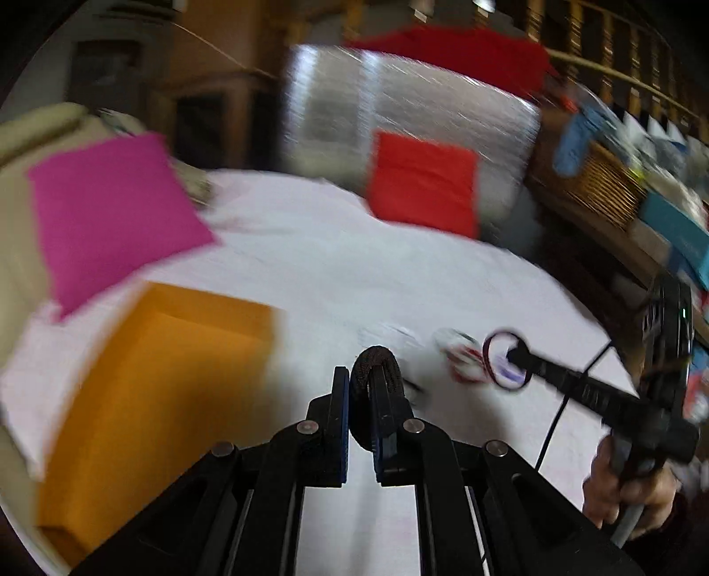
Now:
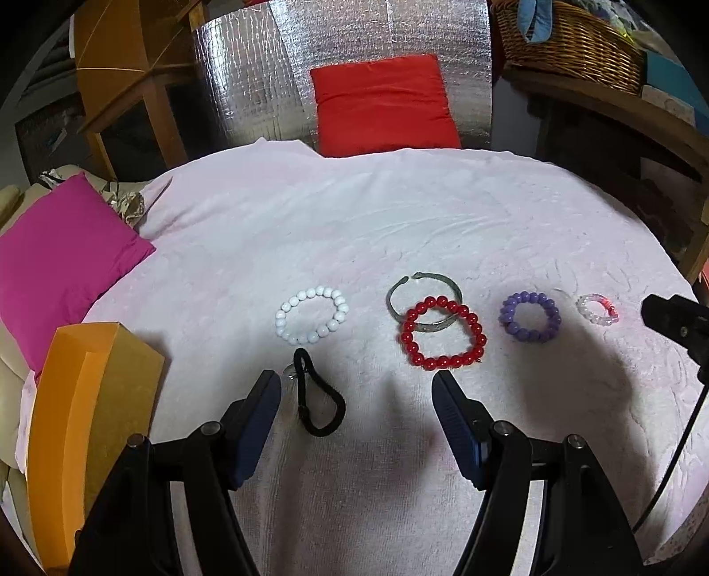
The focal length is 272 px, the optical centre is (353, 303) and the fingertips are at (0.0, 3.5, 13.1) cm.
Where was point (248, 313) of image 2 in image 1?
[333, 327]
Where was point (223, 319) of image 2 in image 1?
[312, 325]
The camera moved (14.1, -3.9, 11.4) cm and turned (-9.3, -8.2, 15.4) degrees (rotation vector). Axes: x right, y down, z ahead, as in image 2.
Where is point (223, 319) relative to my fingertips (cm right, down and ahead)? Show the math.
In image 1: (312, 325)
Lens distortion: too large to triangulate
Depth by eye ≈ 24.8 cm
Right of the camera ≈ -12.9 cm
Down from the camera ≈ 1.6 cm
Offset = (right, down, depth) - fingertips = (-12.9, 1.6, 24.8) - (0.0, 3.5, 13.1) = (-12.9, -1.9, 11.7) cm
Between the fingers? no
